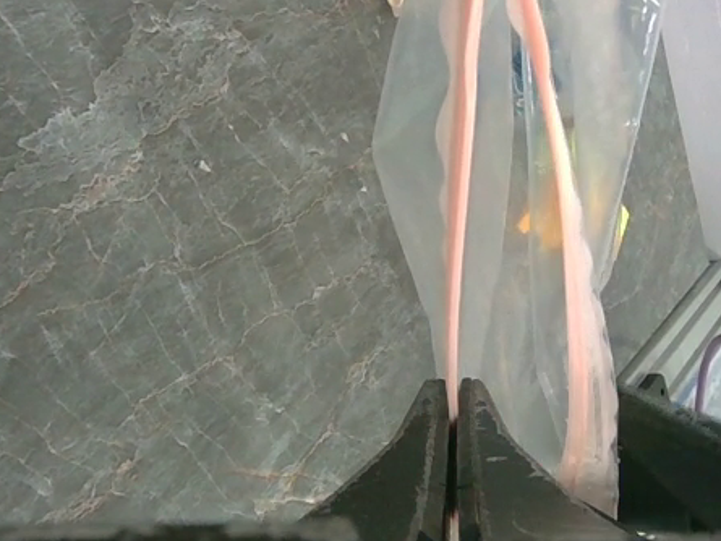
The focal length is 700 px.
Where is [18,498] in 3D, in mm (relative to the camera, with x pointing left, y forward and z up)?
(99, 217, -67)

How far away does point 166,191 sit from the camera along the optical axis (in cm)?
25.8

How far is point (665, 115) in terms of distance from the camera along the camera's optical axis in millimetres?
567

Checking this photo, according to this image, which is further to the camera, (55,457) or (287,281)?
(287,281)

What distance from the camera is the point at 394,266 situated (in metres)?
0.331

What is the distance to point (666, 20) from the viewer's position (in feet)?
1.949

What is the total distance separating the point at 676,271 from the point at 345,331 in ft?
1.227

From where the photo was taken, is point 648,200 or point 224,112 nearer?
point 224,112

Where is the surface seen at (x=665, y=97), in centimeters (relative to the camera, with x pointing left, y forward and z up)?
(-25.8, 57.0, 14.6)

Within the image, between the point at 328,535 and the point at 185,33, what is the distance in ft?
0.849

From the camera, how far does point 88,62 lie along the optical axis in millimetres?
244

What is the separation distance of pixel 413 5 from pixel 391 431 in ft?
0.664

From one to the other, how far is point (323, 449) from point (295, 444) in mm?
15

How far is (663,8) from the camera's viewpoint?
1.940ft

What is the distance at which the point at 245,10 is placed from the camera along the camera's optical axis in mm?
287

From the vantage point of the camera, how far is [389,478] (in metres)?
0.092

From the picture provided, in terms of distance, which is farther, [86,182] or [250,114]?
[250,114]

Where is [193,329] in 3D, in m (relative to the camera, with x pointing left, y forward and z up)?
(0.058, 0.260, -0.022)

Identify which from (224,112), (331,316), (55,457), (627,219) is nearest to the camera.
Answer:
(55,457)

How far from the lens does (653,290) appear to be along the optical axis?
20.83 inches

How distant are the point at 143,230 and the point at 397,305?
4.90 inches

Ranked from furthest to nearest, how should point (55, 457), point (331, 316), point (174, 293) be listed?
point (331, 316)
point (174, 293)
point (55, 457)

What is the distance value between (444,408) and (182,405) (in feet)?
0.503
